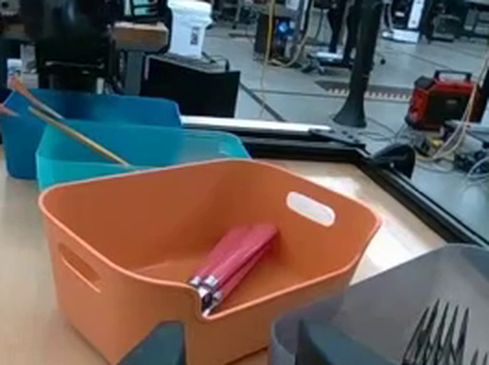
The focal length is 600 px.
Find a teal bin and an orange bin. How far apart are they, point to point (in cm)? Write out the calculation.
Teal bin: at (152, 146), depth ≈ 61.8 cm
Orange bin: at (135, 227), depth ≈ 46.5 cm
Offset across the image ≈ 9.2 cm
Depth offset = 61.8 − 46.5 = 15.3 cm
Distance = √(offset across the image² + depth offset²) = √(9.2² + 15.3²) = 17.9 cm
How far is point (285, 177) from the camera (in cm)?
47.8
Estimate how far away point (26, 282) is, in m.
0.424
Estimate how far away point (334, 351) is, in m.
0.090
